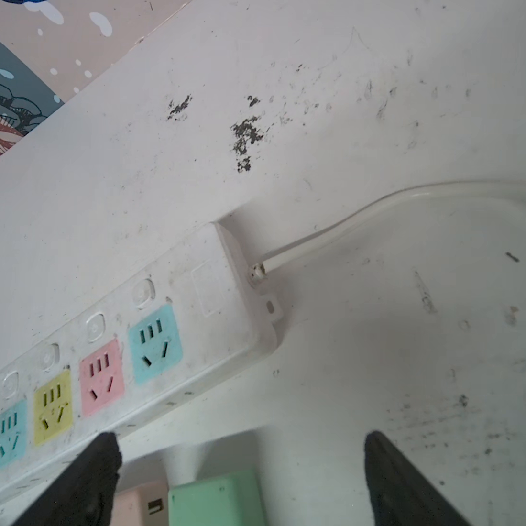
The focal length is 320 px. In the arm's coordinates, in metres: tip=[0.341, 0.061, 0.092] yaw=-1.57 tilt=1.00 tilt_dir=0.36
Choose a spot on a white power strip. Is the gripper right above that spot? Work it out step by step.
White power strip: at (182, 324)
Spot straight below the gripper: (315, 437)
Gap right in the image ≈ -0.060 m
Gap up in the image ≈ 0.053 m
Image right, in the arm's axes = (cos(yaw), sin(yaw)) = (cos(-1.57), sin(-1.57)) = (0.001, -1.000)
Image up, in the arm's axes = (-sin(yaw), cos(yaw)) = (1.000, 0.001)
Move = gap right * image right + gap up * image up = -0.060 * (0.001, -1.000) + 0.053 * (1.000, 0.001) = (0.053, 0.060) m
New position = tip + move = (0.341, 0.061) + (0.053, 0.060) = (0.394, 0.121) m
Length of the move = sqrt(0.053^2 + 0.060^2) = 0.080 m
Lined up (within 0.02 m)? 0.080 >= 0.02, so no
